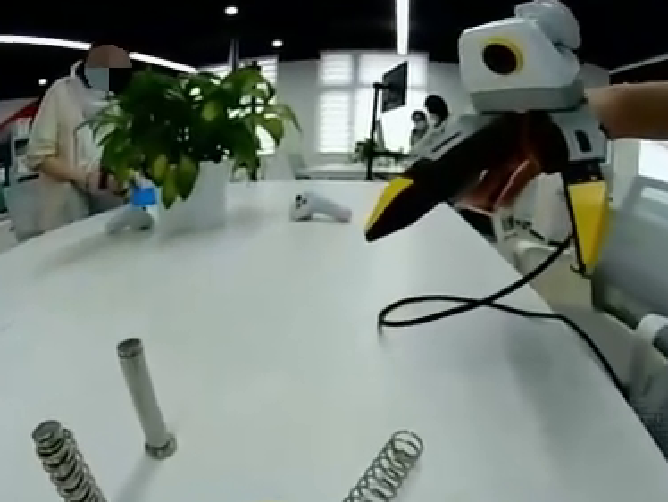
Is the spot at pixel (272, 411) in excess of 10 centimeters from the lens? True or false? True
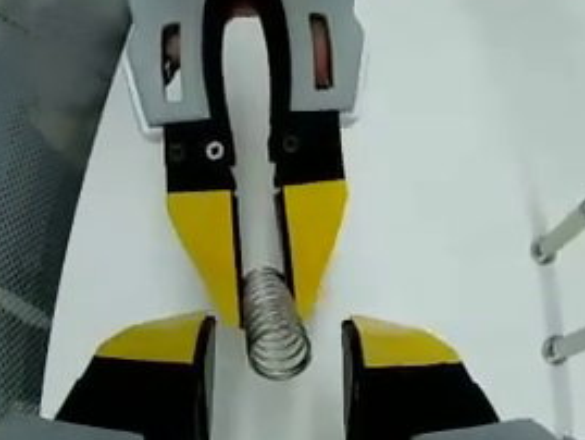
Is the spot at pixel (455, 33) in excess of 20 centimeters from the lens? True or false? True
